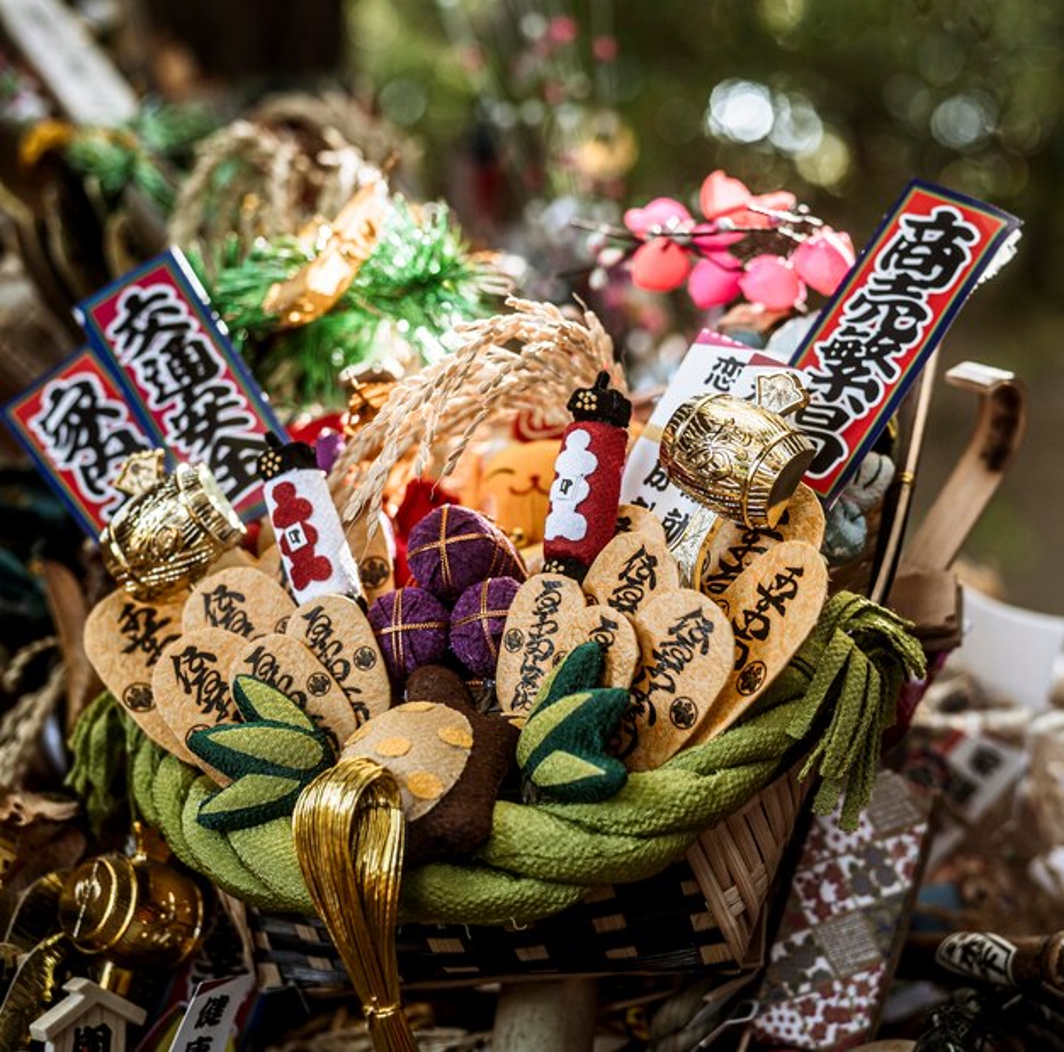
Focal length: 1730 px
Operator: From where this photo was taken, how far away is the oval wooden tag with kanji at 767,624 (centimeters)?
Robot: 64.5 centimetres
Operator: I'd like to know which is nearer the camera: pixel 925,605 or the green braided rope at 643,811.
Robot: the green braided rope at 643,811
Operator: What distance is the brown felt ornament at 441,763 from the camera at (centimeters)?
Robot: 62.5 centimetres
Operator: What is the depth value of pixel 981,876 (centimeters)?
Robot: 88.8 centimetres
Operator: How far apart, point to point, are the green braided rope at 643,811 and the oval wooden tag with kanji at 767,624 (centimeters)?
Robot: 8.6 centimetres
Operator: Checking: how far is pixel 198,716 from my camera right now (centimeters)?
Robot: 69.1 centimetres
